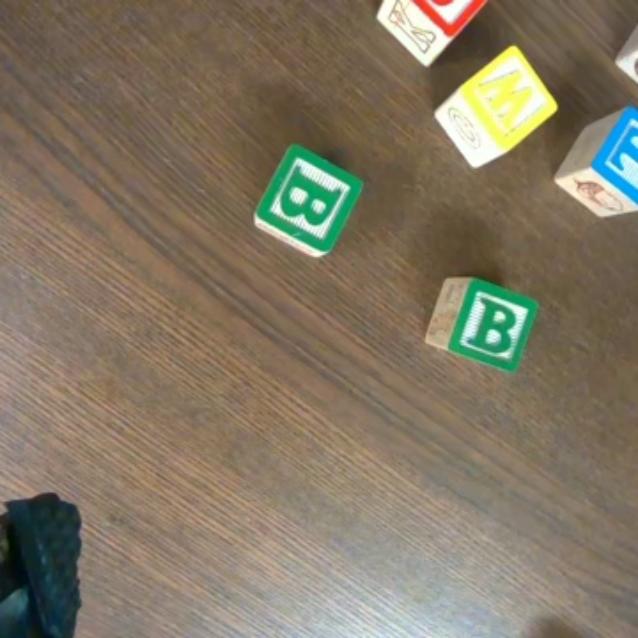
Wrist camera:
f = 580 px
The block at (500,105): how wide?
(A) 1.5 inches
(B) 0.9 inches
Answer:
A
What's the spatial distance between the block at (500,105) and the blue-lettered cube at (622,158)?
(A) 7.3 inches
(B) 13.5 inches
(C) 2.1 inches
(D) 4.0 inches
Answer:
C
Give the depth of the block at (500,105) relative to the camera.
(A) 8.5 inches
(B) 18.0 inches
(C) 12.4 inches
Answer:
A
